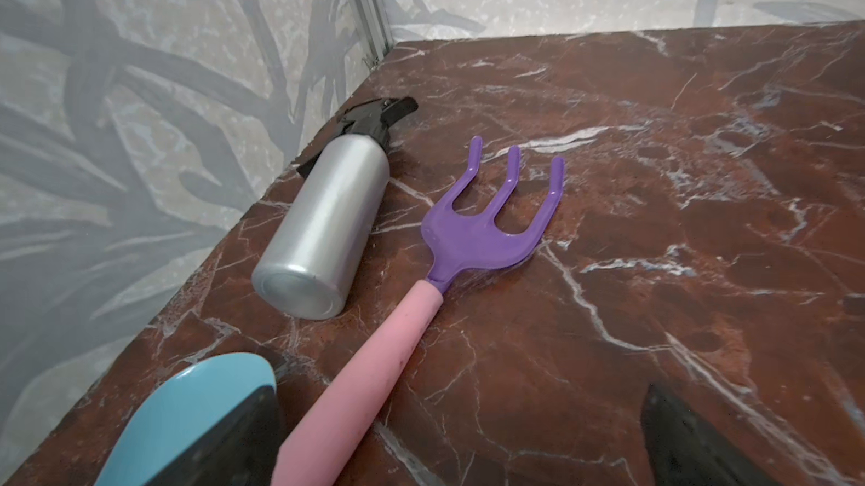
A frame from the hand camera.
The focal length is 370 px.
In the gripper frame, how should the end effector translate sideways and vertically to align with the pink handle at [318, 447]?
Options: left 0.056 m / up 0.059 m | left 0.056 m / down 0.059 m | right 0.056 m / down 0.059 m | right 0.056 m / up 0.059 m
left 0.056 m / down 0.059 m
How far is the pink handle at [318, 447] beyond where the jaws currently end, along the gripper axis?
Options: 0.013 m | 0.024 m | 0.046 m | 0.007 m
0.024 m
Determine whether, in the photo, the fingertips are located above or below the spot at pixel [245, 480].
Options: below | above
above
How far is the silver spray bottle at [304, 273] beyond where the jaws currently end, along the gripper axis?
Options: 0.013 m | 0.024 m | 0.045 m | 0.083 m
0.083 m
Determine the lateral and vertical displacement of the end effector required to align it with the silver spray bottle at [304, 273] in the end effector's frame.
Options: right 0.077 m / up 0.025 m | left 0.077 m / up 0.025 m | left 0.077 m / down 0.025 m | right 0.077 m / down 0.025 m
left 0.077 m / down 0.025 m
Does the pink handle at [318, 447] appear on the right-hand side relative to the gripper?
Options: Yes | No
No
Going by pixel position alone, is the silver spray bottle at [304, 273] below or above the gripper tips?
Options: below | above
above
